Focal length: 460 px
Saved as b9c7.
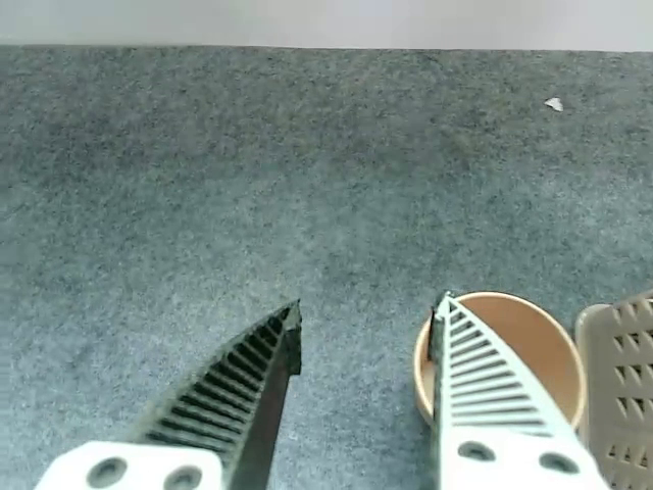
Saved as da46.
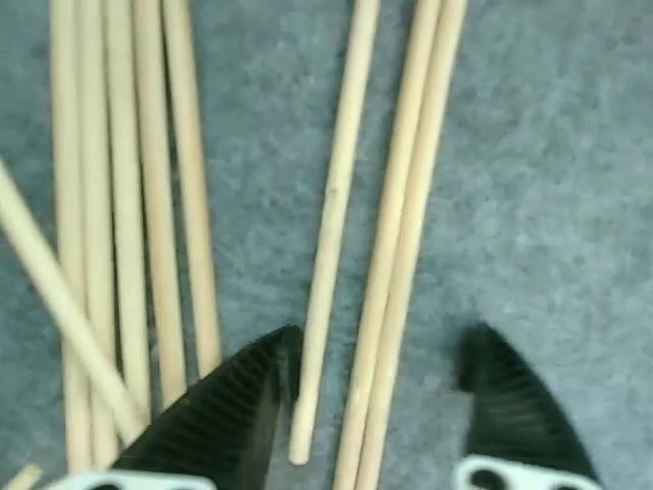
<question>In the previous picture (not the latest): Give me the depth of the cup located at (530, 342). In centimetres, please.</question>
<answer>approx. 23.2 cm</answer>
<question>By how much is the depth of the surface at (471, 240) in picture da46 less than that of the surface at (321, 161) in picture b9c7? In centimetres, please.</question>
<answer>21.7 cm</answer>
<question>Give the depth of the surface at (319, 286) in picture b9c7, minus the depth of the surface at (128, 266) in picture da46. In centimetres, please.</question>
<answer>20.0 cm</answer>
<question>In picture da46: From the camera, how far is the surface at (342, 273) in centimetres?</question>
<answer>approx. 12.3 cm</answer>
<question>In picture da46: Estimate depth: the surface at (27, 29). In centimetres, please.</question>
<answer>approx. 10.7 cm</answer>
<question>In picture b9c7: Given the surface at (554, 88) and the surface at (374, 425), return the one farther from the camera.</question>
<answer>the surface at (554, 88)</answer>
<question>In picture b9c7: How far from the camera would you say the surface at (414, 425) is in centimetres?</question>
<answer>approx. 28.4 cm</answer>
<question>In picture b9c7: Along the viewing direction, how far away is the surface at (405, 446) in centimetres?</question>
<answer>approx. 28.1 cm</answer>
